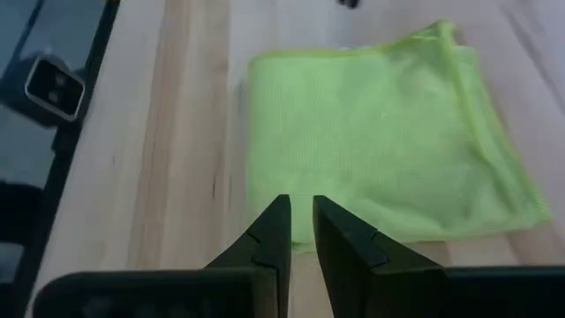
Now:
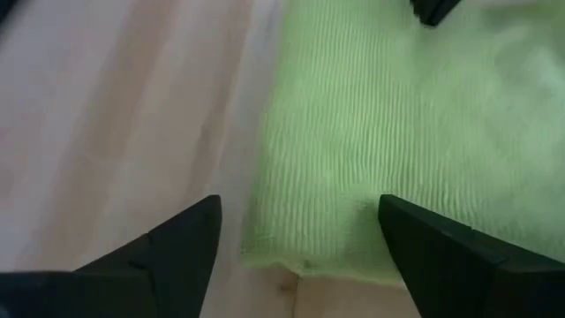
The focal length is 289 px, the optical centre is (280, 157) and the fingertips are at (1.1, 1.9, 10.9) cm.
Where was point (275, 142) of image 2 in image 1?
[256, 180]
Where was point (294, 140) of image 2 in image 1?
[267, 173]
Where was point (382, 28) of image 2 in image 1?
[315, 83]
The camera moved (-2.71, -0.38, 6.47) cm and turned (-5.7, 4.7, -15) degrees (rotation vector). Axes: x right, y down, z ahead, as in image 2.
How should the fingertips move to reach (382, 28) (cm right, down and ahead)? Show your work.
In image 1: (315, 83)
Lens distortion: small
Without the rotation = (315, 83) rotated by (5.7, -4.7, 15) degrees = (314, 62)
Disparity in x = 314 − 382 = -68 px
Pixels from centre = 314 − 280 = 34 px
Depth = (focal length × move right − pixels from centre × move ahead) ÷ disparity = (289 × (-2.71) − 34 × 6.47) ÷ (-68) = (-783.19 − 219.98) ÷ (-68) = -1003.17 ÷ (-68) = 14.8 cm
Right of the camera = (x − centre x) × depth ÷ focal length = (382 − 280) × 14.8 ÷ 289 = 5.2 cm
Down from the camera = (y − centre y) × depth ÷ focal length = (28 − 157) × 14.8 ÷ 289 = -6.6 cm
Offset = (right, down, depth) − fingertips = (5.2, -6.6, 14.8) − (1.1, 1.9, 10.9) = (4.1, -8.5, 3.9) cm
Between the fingers? no
